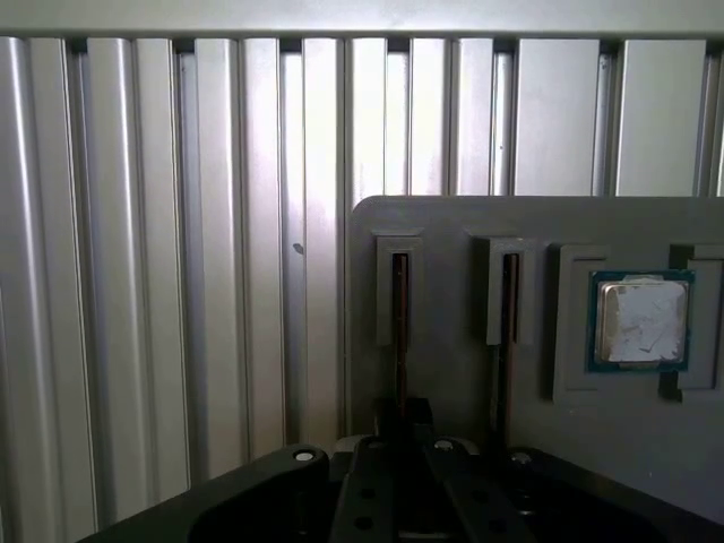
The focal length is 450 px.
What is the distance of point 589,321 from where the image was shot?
6.19 inches

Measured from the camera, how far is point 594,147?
0.168 meters

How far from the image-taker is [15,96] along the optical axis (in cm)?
16.6

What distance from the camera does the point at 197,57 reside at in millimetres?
164

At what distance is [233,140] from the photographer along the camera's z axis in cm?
16.7

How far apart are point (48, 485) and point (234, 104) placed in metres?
0.171

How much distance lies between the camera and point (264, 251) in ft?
0.564

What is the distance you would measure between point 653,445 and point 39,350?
24.5cm

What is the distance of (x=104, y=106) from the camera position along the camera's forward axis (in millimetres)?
166

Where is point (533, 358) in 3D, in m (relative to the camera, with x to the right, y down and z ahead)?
(0.064, 0.031, 0.168)

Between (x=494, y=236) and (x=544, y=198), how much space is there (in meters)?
0.024

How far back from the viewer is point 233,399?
17.7cm

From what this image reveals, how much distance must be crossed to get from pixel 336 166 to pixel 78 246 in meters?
0.104

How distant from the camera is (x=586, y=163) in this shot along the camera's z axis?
16.8cm

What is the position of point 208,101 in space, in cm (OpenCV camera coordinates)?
(-5.7, -6.5, 16.6)

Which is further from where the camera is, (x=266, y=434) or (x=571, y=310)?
(x=266, y=434)

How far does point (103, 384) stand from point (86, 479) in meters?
0.041

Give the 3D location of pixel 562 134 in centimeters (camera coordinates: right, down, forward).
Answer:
(7.5, -5.4, 16.7)

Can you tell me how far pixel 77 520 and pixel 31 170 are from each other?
0.468ft
